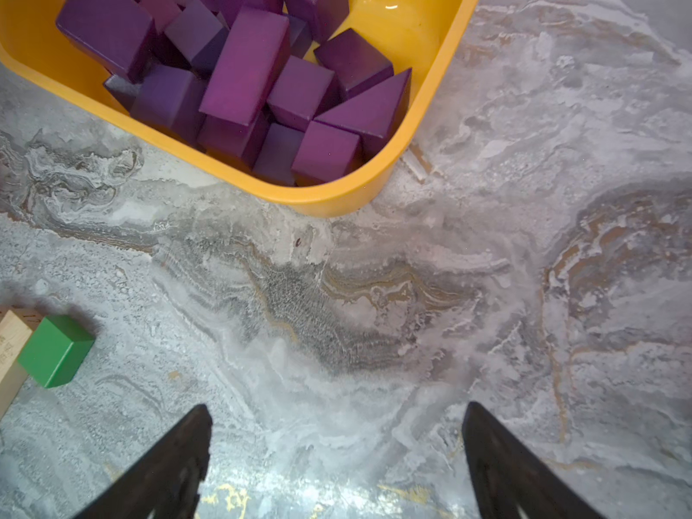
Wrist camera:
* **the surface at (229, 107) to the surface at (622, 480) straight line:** 10.1 inches
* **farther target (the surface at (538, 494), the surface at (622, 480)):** the surface at (622, 480)
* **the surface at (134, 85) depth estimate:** 6.4 inches
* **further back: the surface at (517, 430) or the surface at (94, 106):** the surface at (517, 430)
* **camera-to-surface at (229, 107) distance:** 5.9 inches
